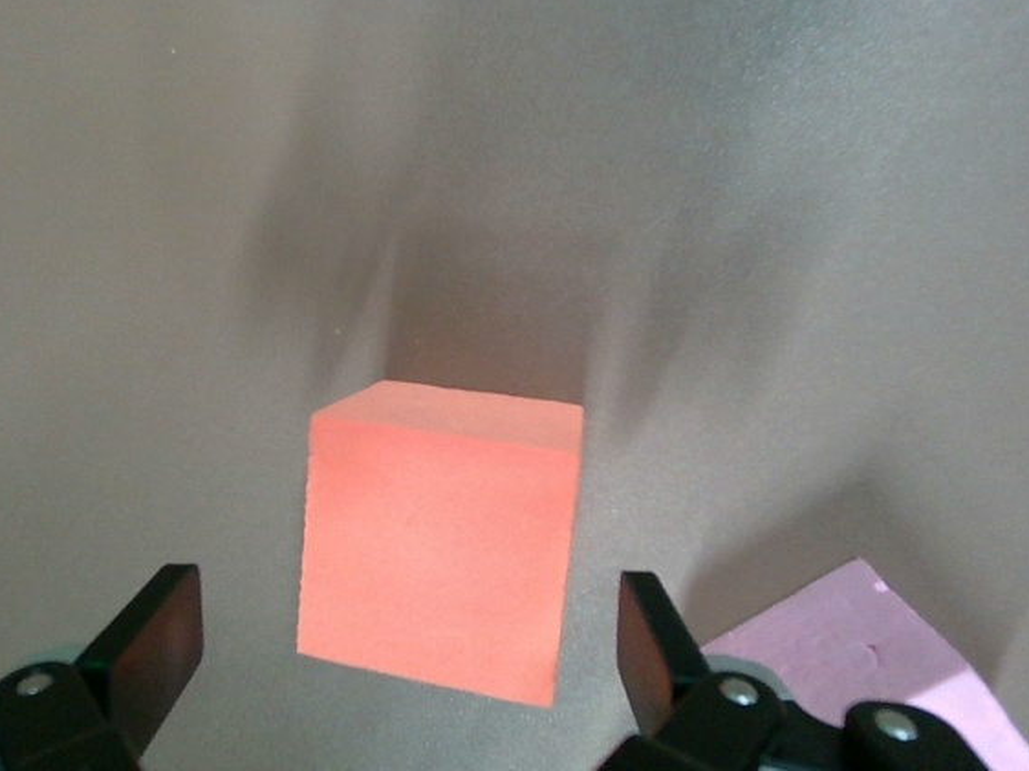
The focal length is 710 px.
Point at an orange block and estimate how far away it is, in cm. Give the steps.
Position in the image: (440, 513)
Endpoints: (307, 524), (569, 555)
Apparent size = sqrt((569 - 307)**2 + (555 - 524)**2) = 264 px
Physical size ~ 6.0 cm
Depth = focal length * physical size / apparent size = 710 * 6.0 / 264 = 16.1 cm
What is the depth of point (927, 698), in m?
0.14
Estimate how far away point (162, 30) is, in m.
0.22
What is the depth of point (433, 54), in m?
0.21
